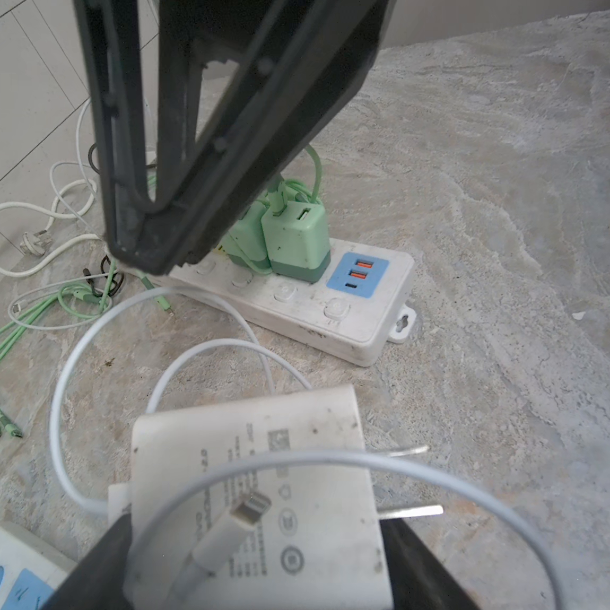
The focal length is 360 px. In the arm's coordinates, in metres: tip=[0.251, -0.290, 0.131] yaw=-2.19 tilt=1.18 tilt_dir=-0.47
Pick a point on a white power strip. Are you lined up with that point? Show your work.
White power strip: at (341, 314)
Where the gripper would land if lowered vertically: (252, 533)
Offset right in the image ~ 0.031 m
Offset up in the image ~ 0.135 m
Image right, in the arm's axes = (cos(yaw), sin(yaw)) = (cos(-2.19), sin(-2.19)) = (-0.580, -0.814)
Image up, in the arm's axes = (-sin(yaw), cos(yaw)) = (0.814, -0.580)
Move = offset right * image right + offset up * image up = 0.031 * (-0.580, -0.814) + 0.135 * (0.814, -0.580) = (0.092, -0.104) m
Goal = tip + move = (0.251, -0.290) + (0.092, -0.104) = (0.343, -0.394) m
Length of the move = sqrt(0.092**2 + (-0.104)**2) = 0.139 m
Lined up (within 0.02 m)? 0.139 >= 0.02, so no
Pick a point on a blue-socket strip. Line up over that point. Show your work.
Blue-socket strip: at (358, 272)
Where the gripper would land if lowered vertically: (252, 533)
Offset right in the image ~ 0.049 m
Offset up in the image ~ 0.169 m
Image right, in the arm's axes = (cos(yaw), sin(yaw)) = (cos(-2.19), sin(-2.19)) = (-0.580, -0.814)
Image up, in the arm's axes = (-sin(yaw), cos(yaw)) = (0.814, -0.580)
Move = offset right * image right + offset up * image up = 0.049 * (-0.580, -0.814) + 0.169 * (0.814, -0.580) = (0.109, -0.138) m
Goal = tip + move = (0.251, -0.290) + (0.109, -0.138) = (0.360, -0.428) m
Length of the move = sqrt(0.109**2 + (-0.138)**2) = 0.176 m
Lined up already (within 0.02 m)? 0.176 >= 0.02, so no
